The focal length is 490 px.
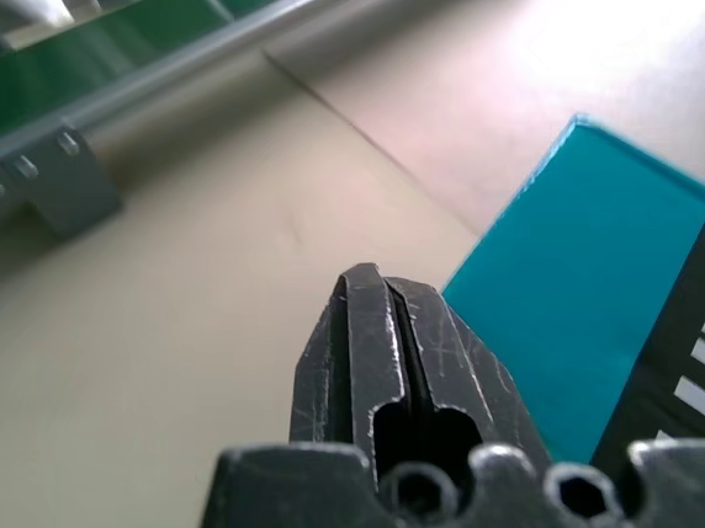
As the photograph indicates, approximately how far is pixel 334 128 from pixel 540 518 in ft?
1.044

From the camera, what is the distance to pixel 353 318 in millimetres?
74

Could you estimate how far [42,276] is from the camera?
0.265 metres

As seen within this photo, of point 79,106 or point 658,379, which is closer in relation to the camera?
point 658,379

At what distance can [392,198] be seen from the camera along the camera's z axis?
0.304 metres

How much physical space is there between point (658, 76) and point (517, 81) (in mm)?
107

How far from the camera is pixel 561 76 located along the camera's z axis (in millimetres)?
376

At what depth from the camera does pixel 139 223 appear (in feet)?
0.947

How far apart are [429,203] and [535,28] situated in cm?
23.4

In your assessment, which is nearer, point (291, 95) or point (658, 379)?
point (658, 379)

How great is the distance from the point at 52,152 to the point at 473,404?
0.824 ft

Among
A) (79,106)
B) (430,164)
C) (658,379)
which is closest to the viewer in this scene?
(658,379)

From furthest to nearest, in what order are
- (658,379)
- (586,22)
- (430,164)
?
(586,22)
(430,164)
(658,379)

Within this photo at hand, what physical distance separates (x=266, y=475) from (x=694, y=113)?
402 mm

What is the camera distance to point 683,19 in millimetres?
419

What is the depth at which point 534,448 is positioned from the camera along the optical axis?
6.1cm

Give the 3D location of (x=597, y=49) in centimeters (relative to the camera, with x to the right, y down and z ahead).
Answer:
(20.0, -17.6, 39.7)

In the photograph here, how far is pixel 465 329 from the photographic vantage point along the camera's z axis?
0.248 feet

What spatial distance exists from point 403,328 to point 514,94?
1.119 ft

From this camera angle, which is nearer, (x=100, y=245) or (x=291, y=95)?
(x=100, y=245)

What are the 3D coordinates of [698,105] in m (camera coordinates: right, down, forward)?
(0.247, -0.114, 0.347)

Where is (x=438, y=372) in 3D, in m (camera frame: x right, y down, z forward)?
(0.012, 0.015, 0.066)

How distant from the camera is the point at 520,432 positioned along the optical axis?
2.41 inches
